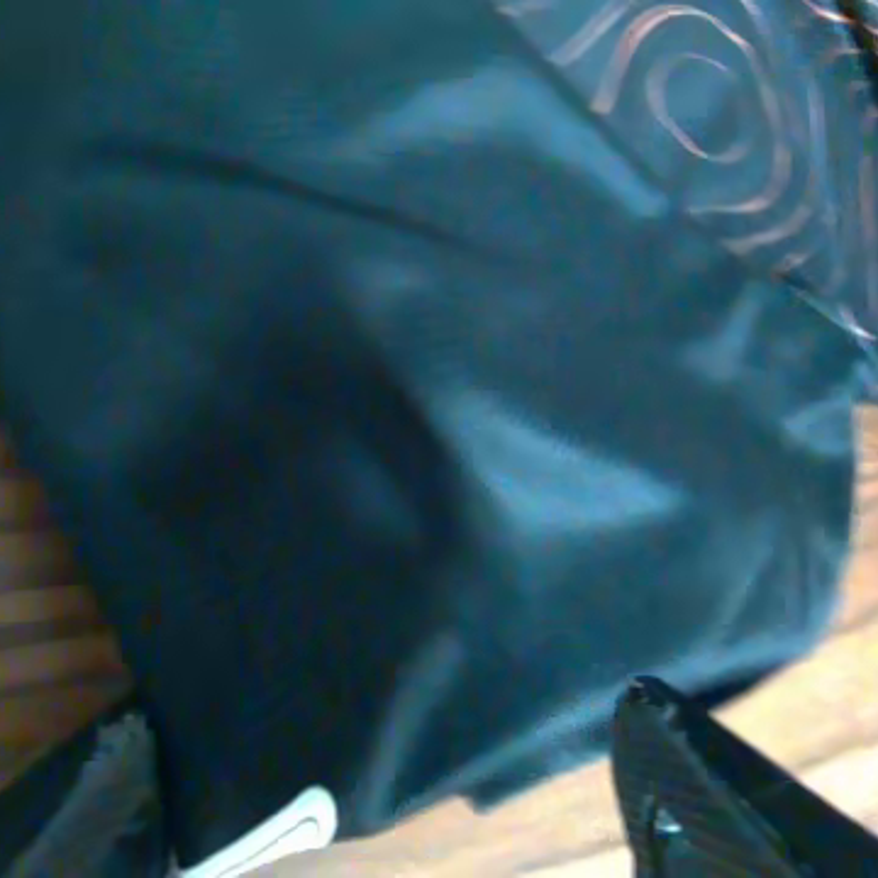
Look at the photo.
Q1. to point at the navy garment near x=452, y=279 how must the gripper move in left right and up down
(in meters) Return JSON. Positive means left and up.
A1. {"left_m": -0.009, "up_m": 0.038}

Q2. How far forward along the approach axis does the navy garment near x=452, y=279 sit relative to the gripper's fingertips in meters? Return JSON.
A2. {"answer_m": 0.059}

